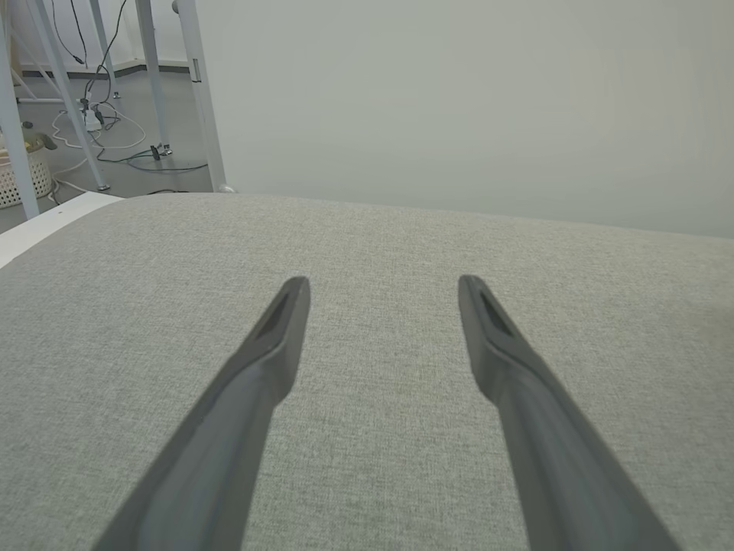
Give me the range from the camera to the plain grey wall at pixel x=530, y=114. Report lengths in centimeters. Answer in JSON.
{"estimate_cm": 53.5}
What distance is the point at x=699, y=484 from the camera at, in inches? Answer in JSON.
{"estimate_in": 6.9}
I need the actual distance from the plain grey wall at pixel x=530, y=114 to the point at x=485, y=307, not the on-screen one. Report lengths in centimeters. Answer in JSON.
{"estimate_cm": 54.9}
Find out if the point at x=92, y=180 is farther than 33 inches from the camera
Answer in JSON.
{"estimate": true}
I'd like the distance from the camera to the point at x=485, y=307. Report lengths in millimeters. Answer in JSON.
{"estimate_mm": 92}
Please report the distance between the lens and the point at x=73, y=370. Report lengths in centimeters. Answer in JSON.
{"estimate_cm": 21.6}
